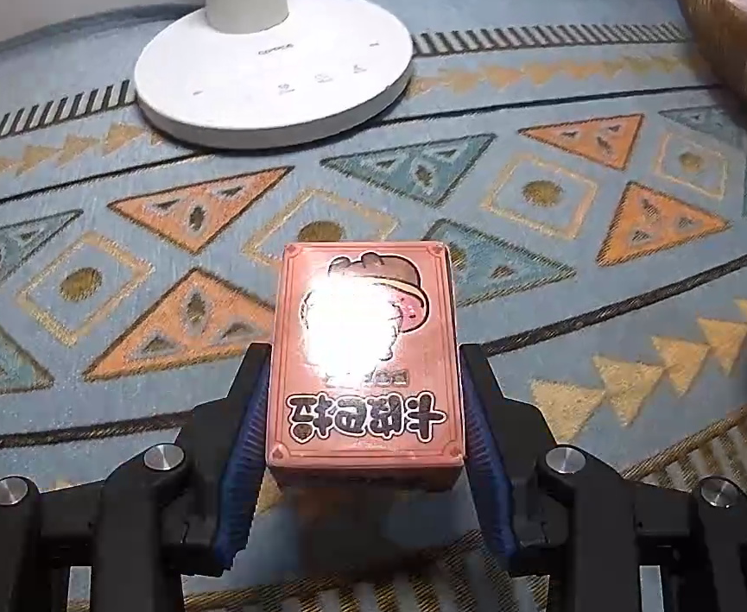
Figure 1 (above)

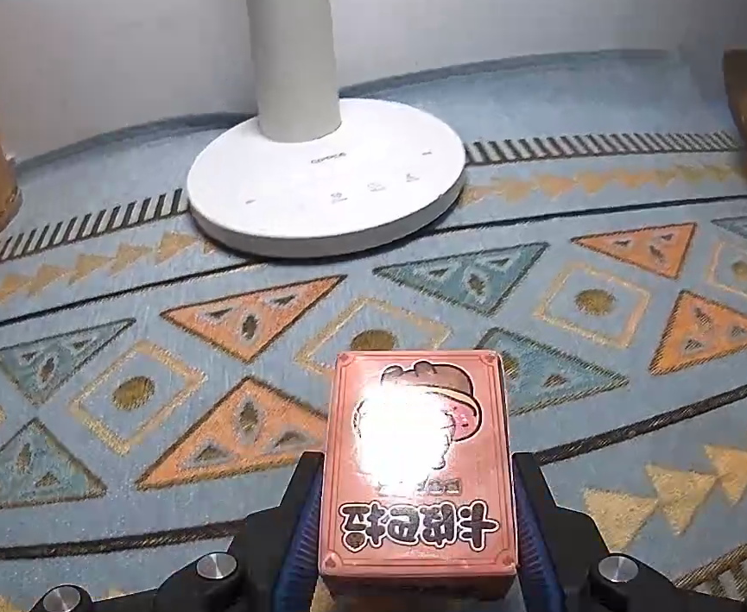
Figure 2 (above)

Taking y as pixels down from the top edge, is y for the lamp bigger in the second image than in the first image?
yes
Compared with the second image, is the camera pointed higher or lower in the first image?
lower
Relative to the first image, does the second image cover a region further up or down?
up
